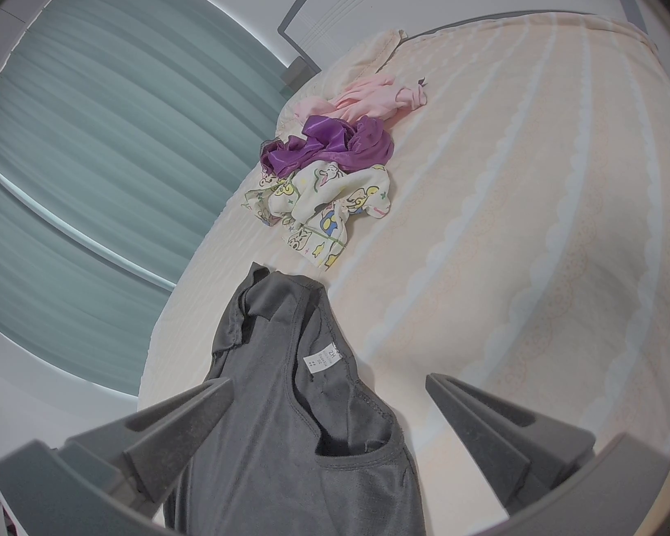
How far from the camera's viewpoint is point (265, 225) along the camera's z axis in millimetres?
456

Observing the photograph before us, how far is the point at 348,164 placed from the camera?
263 mm

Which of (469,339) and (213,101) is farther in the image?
(213,101)

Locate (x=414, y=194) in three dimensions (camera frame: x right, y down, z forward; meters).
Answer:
(0.087, -0.080, 0.219)

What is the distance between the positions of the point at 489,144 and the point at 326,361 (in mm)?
280

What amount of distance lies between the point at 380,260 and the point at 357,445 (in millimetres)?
160

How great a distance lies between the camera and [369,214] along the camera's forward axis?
9.56 inches

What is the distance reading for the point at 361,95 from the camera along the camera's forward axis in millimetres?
301

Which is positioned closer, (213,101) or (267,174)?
(267,174)

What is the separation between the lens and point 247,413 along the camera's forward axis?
211mm

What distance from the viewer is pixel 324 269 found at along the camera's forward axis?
25.2 centimetres

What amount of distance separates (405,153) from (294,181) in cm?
15.9

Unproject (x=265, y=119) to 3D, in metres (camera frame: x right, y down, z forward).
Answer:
(-0.475, -1.048, 1.273)

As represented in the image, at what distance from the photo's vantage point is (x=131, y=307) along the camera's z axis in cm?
124.1

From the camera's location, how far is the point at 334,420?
151mm

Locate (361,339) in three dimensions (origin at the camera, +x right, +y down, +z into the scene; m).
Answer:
(0.023, 0.062, 0.178)

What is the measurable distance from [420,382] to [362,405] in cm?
4.6

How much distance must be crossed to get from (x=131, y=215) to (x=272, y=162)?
4.785ft

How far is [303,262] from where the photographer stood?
0.946 ft

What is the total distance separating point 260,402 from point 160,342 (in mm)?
958

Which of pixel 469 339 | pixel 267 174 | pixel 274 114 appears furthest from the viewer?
pixel 274 114

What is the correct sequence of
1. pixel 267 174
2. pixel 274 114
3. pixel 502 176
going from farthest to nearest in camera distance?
pixel 274 114
pixel 267 174
pixel 502 176

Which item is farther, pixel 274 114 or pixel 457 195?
pixel 274 114
